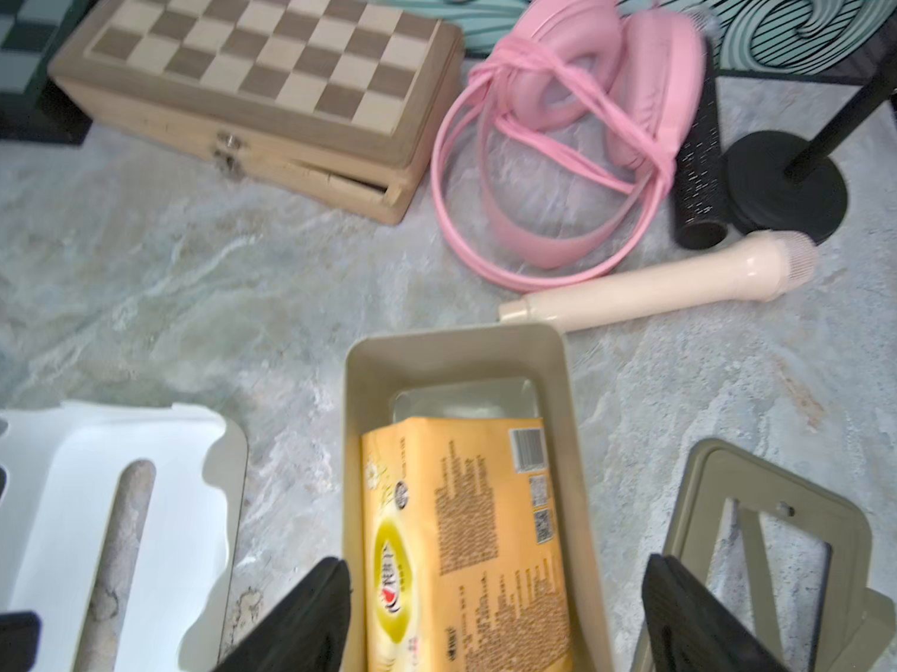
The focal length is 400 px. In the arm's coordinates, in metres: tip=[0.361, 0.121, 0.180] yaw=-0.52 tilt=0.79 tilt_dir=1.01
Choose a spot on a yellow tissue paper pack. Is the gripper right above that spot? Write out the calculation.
Yellow tissue paper pack: pixel (467, 541)
Where the gripper would land: (483, 537)
Gap right in the picture ≈ -0.008 m
Gap up in the picture ≈ -0.001 m
Picture right, in the arm's axes = (cos(yaw), sin(yaw)) = (cos(-0.52), sin(-0.52)) = (0.868, -0.497)
Picture up, in the arm's axes = (-sin(yaw), cos(yaw)) = (0.497, 0.868)
Move = gap right * picture right + gap up * picture up = -0.008 * (0.868, -0.497) + (-0.001) * (0.497, 0.868) = (-0.007, 0.003) m
Goal = tip + move = (0.361, 0.121) + (-0.007, 0.003) = (0.354, 0.124) m
Distance to move = sqrt((-0.007)^2 + 0.003^2) = 0.008 m
Lined up (within 0.02 m)? 0.008 < 0.02, so yes
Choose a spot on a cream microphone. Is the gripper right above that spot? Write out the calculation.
Cream microphone: pixel (662, 286)
Where the gripper would land: (483, 537)
Gap right in the picture ≈ 0.130 m
Gap up in the picture ≈ 0.155 m
Picture right, in the arm's axes = (cos(yaw), sin(yaw)) = (cos(-0.52), sin(-0.52)) = (0.868, -0.497)
Picture up, in the arm's axes = (-sin(yaw), cos(yaw)) = (0.497, 0.868)
Move = gap right * picture right + gap up * picture up = 0.130 * (0.868, -0.497) + 0.155 * (0.497, 0.868) = (0.190, 0.070) m
Goal = tip + move = (0.361, 0.121) + (0.190, 0.070) = (0.551, 0.191) m
Distance to move = sqrt(0.190^2 + 0.070^2) = 0.202 m
Lined up (within 0.02 m)? 0.202 >= 0.02, so no
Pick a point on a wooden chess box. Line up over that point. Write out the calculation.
Wooden chess box: pixel (282, 81)
Where the gripper would land: (483, 537)
Gap right in the picture ≈ -0.151 m
Gap up in the picture ≈ 0.284 m
Picture right, in the arm's axes = (cos(yaw), sin(yaw)) = (cos(-0.52), sin(-0.52)) = (0.868, -0.497)
Picture up, in the arm's axes = (-sin(yaw), cos(yaw)) = (0.497, 0.868)
Move = gap right * picture right + gap up * picture up = -0.151 * (0.868, -0.497) + 0.284 * (0.497, 0.868) = (0.010, 0.322) m
Goal = tip + move = (0.361, 0.121) + (0.010, 0.322) = (0.371, 0.443) m
Distance to move = sqrt(0.010^2 + 0.322^2) = 0.322 m
Already lined up (within 0.02 m)? 0.322 >= 0.02, so no
